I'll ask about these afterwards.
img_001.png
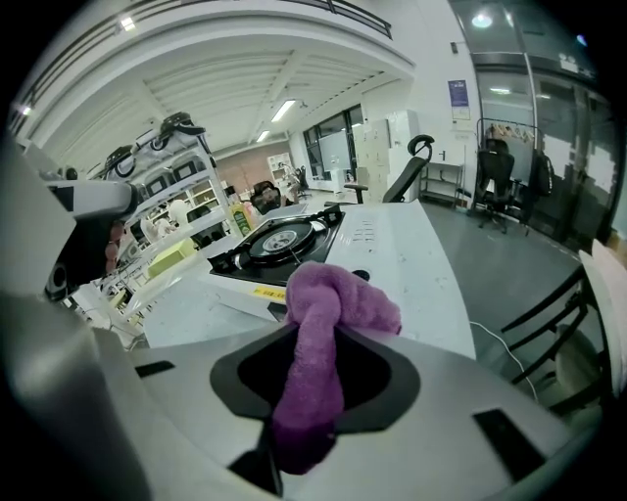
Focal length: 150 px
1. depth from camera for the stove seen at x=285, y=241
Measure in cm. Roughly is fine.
28 cm.
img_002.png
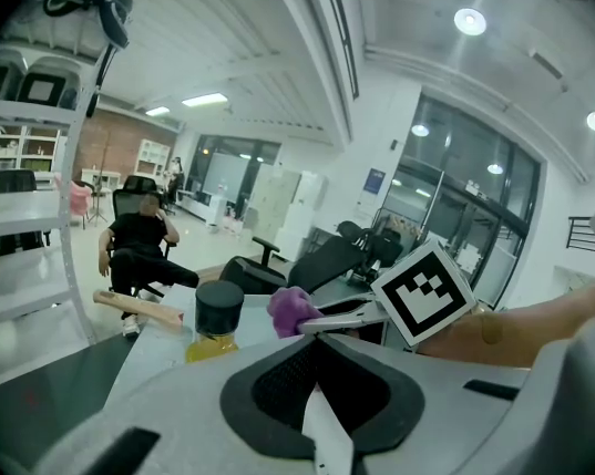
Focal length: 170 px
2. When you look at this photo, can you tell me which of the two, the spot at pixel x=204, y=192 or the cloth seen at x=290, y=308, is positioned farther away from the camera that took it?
The spot at pixel x=204, y=192 sits farther back.
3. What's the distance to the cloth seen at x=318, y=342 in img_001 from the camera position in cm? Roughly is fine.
Roughly 8 cm.
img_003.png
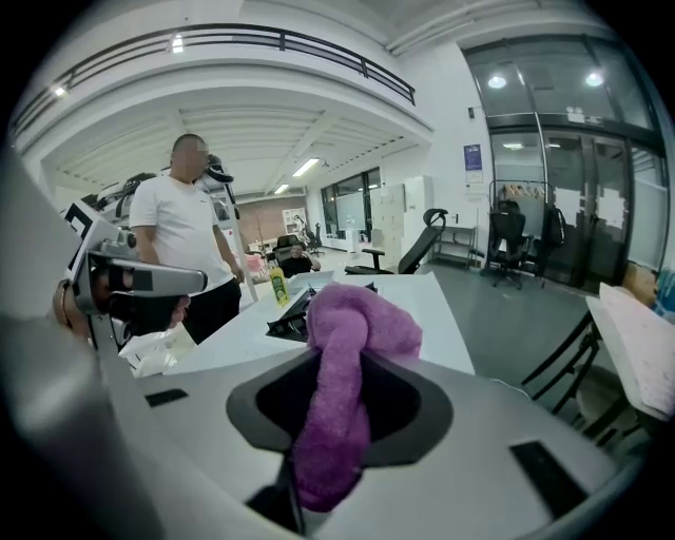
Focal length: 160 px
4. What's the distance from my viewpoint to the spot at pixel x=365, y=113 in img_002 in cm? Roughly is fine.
I'd say 285 cm.
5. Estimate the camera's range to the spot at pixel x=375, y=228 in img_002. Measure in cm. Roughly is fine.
Roughly 292 cm.
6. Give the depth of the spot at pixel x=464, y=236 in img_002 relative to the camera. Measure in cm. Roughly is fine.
Close to 244 cm.
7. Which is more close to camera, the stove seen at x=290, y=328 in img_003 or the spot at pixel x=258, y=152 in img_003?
The stove seen at x=290, y=328 in img_003.
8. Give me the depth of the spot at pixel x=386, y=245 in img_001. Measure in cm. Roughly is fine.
Close to 19 cm.
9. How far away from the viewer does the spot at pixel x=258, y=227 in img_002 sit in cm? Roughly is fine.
Around 328 cm.
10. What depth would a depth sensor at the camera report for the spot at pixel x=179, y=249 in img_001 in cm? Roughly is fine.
That's 165 cm.
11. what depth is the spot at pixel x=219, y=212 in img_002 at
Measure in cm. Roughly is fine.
That's 405 cm.
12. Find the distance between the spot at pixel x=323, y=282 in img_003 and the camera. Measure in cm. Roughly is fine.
I'd say 72 cm.
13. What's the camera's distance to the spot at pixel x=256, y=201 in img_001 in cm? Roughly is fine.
It's roughly 204 cm from the lens.
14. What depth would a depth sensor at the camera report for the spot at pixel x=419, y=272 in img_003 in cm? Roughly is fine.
257 cm.
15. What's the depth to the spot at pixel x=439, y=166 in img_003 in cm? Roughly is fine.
About 236 cm from the camera.
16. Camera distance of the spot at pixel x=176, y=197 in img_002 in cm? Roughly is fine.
Around 441 cm.
